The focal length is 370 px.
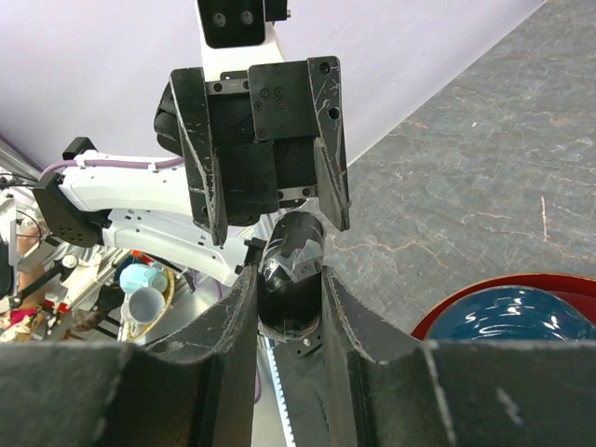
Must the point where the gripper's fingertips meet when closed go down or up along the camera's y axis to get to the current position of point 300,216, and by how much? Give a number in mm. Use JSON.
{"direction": "up", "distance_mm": 24}

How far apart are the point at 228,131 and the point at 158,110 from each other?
11.2cm

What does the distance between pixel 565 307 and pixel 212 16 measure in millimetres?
396

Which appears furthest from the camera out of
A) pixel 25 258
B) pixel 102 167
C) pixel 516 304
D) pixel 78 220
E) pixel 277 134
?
pixel 25 258

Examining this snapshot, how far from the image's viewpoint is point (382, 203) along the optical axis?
0.648 m

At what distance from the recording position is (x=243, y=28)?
0.781 ft

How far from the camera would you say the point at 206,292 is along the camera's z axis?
2.748ft

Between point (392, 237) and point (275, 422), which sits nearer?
point (275, 422)

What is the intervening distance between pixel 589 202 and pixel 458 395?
0.519 m

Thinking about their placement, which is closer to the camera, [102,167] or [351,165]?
[102,167]

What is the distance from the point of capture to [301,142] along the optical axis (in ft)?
0.818

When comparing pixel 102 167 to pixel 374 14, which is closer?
pixel 102 167

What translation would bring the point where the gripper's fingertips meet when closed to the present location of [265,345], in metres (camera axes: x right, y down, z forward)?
(-0.050, 0.188, 0.474)

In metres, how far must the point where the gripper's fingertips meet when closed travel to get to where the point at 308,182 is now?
0.123

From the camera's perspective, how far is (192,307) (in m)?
0.836

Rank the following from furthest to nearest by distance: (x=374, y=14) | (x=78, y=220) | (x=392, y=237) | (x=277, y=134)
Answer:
(x=374, y=14)
(x=392, y=237)
(x=78, y=220)
(x=277, y=134)

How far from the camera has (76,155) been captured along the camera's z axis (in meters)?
0.437

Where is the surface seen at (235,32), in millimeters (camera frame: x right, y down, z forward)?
(-40, -127, 239)

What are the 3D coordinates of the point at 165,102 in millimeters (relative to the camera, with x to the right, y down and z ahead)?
(-111, -103, 308)

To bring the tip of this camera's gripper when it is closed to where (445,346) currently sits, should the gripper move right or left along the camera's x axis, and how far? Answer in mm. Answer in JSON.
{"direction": "right", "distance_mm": 16}

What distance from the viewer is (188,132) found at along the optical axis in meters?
0.217

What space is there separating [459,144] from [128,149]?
2.035 ft

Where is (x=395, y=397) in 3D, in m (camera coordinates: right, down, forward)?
(0.013, 0.023, 0.049)

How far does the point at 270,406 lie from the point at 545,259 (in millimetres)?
421

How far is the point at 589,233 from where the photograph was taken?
408 millimetres

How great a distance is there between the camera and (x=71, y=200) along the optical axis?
435mm

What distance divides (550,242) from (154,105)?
67.3 centimetres
